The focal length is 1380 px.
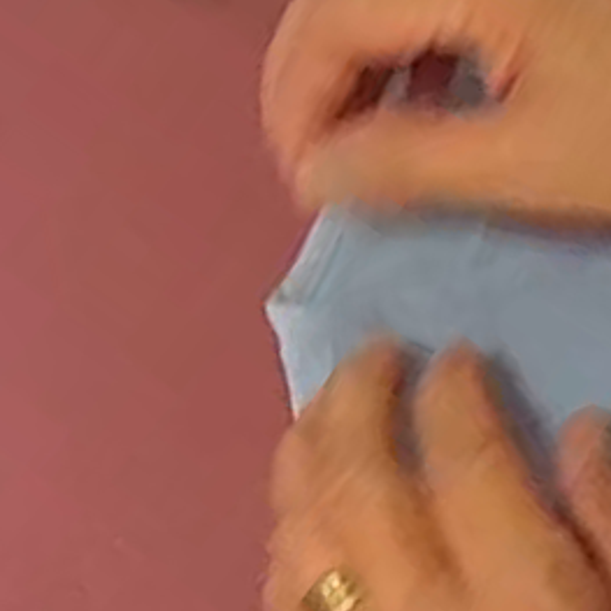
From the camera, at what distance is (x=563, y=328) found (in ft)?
1.222

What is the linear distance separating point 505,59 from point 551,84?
0.012m

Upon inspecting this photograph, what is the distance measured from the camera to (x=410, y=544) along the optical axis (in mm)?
296

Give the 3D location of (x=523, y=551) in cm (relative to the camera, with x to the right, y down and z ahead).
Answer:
(4.5, 5.0, 28.5)

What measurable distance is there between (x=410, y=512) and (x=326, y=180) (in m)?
0.081

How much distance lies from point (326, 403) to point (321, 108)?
0.228 ft

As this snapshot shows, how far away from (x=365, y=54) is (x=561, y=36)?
0.046 meters

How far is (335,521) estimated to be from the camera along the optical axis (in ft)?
1.011

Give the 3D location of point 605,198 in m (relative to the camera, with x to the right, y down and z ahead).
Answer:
(0.068, -0.024, 0.306)

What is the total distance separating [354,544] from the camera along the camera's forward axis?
30.4 centimetres

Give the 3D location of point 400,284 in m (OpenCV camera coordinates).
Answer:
(0.026, -0.006, 0.372)

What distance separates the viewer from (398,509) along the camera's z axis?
30.1 cm

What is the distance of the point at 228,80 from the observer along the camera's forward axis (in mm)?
398

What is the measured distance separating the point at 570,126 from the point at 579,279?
0.266ft

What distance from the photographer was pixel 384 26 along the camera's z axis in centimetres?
31.7

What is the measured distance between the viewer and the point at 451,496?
29.7 cm

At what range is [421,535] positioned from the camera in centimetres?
29.7
